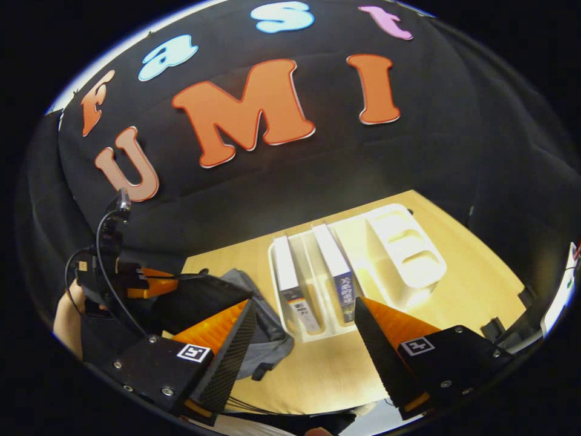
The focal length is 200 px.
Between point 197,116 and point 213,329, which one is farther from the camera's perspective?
point 197,116

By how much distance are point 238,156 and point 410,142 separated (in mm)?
611

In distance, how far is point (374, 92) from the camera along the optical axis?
0.437 meters

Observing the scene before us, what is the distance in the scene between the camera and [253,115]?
1.516 ft

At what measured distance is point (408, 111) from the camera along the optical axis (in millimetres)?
478

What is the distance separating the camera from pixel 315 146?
1.839 feet

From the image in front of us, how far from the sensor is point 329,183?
0.664m

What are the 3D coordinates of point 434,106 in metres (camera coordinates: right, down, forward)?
(0.533, -0.483, 0.454)

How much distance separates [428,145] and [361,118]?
33.9cm

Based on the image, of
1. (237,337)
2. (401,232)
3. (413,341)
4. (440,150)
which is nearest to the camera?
(413,341)

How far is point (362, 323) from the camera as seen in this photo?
11.0 cm

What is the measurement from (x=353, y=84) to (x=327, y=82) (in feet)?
0.270

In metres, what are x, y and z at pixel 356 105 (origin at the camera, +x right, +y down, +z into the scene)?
(0.194, -0.387, 0.469)

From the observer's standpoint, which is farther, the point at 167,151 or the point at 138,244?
the point at 138,244

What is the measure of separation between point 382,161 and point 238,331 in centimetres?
71.2

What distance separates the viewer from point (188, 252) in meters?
0.822

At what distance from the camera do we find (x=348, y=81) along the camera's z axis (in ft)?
1.348

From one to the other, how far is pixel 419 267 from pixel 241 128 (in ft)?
1.964

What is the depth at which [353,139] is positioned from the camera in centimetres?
55.2

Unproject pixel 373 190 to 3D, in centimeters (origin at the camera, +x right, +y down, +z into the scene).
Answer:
(32.6, -12.6, 71.0)

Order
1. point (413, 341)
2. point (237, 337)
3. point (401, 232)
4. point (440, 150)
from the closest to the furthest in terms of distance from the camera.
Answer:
point (413, 341)
point (237, 337)
point (401, 232)
point (440, 150)

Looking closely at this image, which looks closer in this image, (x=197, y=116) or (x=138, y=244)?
(x=197, y=116)

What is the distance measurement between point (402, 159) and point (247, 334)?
76.8 cm
